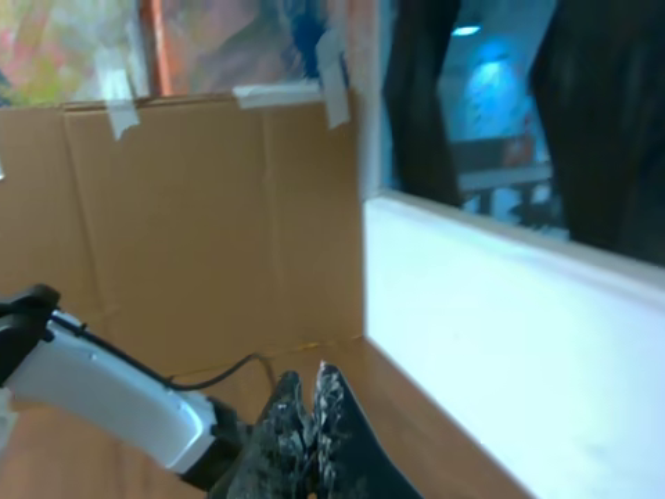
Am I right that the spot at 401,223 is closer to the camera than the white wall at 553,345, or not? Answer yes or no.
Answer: no
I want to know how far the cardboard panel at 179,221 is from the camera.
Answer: 940 millimetres
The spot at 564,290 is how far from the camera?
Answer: 588 millimetres
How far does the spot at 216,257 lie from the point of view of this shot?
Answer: 990 millimetres
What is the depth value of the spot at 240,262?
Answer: 1014 millimetres
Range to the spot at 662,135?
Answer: 495 millimetres
